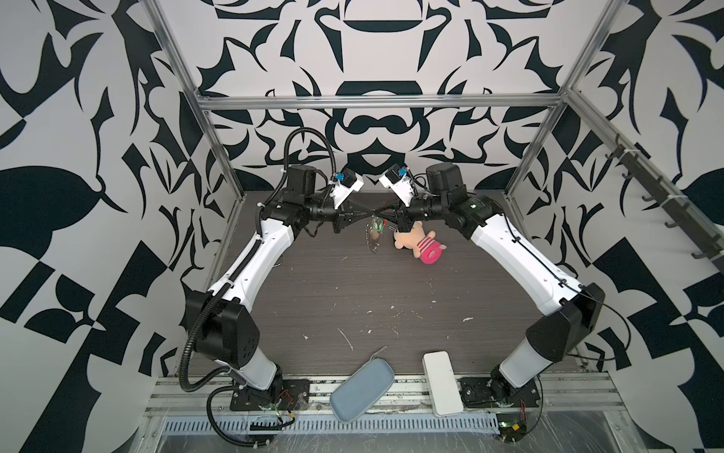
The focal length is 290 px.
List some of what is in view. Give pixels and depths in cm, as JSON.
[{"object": "pink plush doll", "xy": [425, 247], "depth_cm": 98.7}]
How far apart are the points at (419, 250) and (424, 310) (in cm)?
20.1
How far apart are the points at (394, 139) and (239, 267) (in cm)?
80.2
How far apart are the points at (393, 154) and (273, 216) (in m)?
0.71
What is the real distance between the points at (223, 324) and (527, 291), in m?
0.50
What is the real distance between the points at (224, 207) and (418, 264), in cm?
78.6
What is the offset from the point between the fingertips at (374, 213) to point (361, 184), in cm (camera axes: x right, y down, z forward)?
-3.4, -6.4, -7.9
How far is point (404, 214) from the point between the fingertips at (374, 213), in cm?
10.8
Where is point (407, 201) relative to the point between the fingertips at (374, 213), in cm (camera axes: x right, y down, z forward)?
7.2, -2.4, -8.0
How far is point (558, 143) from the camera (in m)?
1.00
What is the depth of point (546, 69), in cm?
89.6
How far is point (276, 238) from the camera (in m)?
0.54
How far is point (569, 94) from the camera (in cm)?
90.9
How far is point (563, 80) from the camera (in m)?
0.93
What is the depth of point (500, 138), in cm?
110.0
